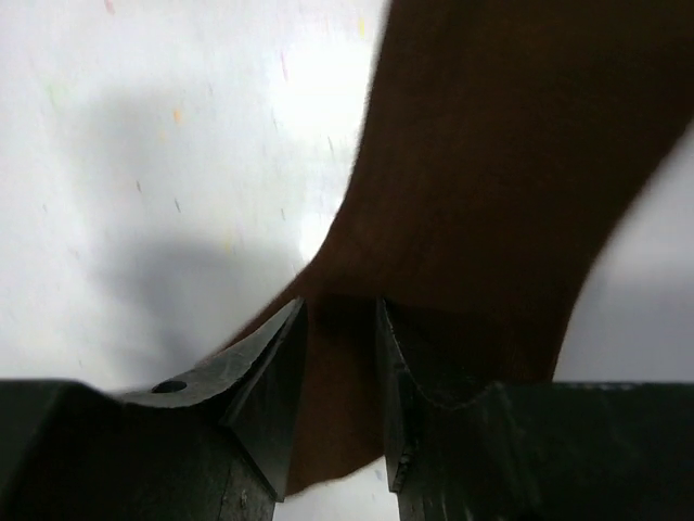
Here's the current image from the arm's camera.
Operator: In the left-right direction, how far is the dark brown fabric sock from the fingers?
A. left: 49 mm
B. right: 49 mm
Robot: B.
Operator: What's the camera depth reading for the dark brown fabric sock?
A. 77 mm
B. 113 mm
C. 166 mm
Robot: B.
